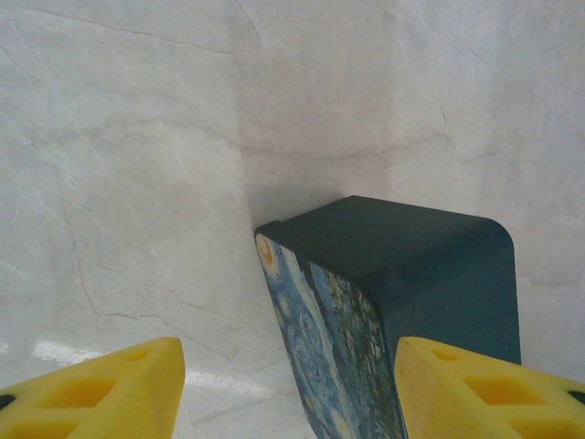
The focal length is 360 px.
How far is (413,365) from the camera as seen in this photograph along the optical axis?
0.269 feet

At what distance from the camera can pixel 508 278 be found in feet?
0.512

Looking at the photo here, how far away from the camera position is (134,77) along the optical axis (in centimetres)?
19.5

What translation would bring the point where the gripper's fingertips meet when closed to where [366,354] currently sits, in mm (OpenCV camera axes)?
(31, 19, 53)

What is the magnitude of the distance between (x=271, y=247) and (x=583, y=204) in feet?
1.226

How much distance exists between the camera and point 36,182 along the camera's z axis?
0.186m

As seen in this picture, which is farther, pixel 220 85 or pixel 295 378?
pixel 295 378

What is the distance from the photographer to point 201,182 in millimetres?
219

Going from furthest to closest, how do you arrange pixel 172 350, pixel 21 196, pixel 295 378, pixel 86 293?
pixel 295 378 → pixel 86 293 → pixel 21 196 → pixel 172 350

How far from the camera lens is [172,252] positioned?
21.9 cm

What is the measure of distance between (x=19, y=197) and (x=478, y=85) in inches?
13.08

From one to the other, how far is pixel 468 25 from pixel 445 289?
9.54 inches

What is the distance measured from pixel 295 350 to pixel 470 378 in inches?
7.18

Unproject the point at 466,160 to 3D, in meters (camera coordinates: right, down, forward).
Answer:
(0.153, -0.051, 0.304)

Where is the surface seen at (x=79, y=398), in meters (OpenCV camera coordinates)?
(-0.042, 0.036, 0.071)

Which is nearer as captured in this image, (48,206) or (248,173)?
(48,206)

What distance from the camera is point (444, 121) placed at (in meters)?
0.287

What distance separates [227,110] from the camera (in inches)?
8.57

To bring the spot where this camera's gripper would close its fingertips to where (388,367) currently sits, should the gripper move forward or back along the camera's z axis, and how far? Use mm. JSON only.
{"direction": "forward", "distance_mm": 41}

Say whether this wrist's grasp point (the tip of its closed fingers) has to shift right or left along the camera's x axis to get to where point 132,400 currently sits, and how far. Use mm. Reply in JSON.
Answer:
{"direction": "left", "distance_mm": 29}

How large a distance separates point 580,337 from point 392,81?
1.327ft

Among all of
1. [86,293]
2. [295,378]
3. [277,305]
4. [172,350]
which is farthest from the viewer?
[295,378]

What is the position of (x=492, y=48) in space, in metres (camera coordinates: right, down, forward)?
(0.170, -0.143, 0.294)

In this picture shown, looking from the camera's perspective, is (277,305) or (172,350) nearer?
(172,350)

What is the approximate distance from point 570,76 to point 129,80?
1.279 feet

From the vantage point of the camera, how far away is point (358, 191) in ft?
0.871

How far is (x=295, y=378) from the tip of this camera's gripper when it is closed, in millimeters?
192
